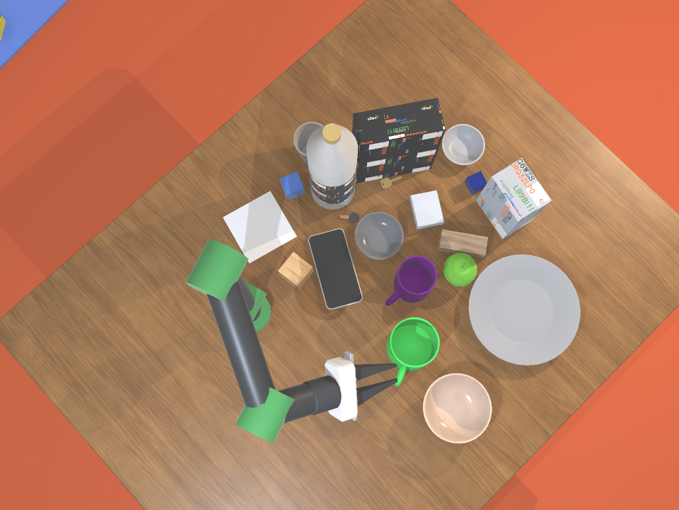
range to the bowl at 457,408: 1.47 metres
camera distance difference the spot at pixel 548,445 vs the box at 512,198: 0.73 metres
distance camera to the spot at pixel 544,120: 1.59 metres
